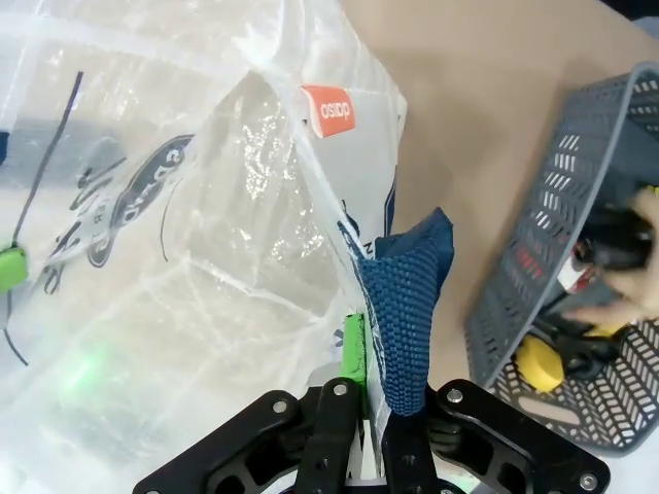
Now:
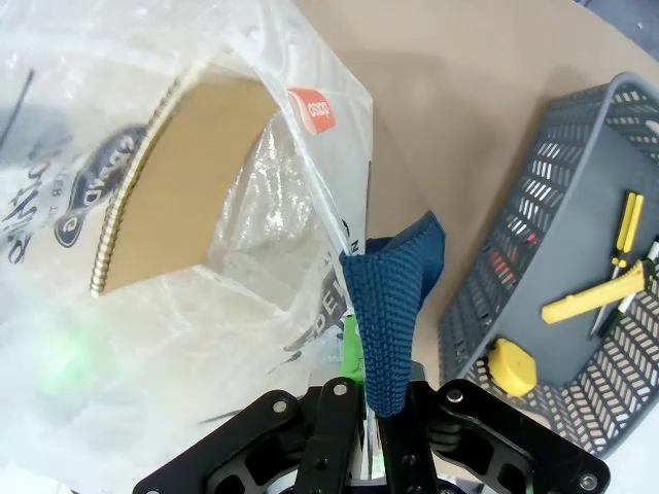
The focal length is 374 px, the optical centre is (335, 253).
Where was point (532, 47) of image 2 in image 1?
[548, 40]
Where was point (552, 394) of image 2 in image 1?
[579, 388]
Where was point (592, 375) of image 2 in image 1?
[617, 367]
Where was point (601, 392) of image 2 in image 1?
[628, 384]
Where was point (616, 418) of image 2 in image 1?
[643, 409]
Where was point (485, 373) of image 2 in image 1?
[513, 370]
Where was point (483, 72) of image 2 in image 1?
[501, 67]
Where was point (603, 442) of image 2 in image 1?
[632, 433]
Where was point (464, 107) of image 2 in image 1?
[484, 102]
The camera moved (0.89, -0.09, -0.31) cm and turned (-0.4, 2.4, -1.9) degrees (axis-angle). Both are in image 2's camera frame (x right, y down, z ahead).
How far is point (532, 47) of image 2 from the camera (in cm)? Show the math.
Same point in image 1: (548, 40)
Lens distortion: too large to triangulate
Depth ≈ 28.4 cm
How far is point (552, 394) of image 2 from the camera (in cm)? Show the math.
Same point in image 1: (579, 388)
Lens distortion: too large to triangulate
Depth ≈ 35.9 cm
